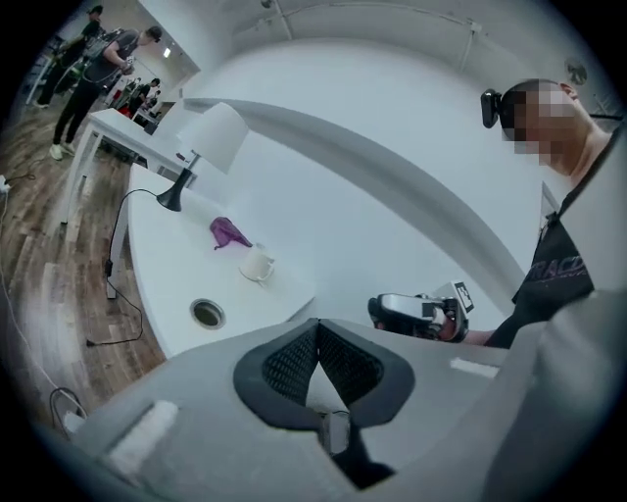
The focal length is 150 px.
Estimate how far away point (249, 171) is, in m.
0.870
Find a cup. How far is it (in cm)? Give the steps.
Position in the image: (257, 266)
Edge pixels: (246, 255), (270, 273)
Size in the image = √((270 − 246)² + (273 − 255)²) = 30 px
True size ≈ 8.8 cm
Distance = focal length × true size / size in the image = 150 × 8.8 / 30 = 44.0 cm
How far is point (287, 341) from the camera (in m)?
0.068
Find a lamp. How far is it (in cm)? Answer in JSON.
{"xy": [211, 138], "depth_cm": 30.7}
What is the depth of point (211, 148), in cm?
32.0
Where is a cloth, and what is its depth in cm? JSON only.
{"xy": [227, 232], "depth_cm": 51.8}
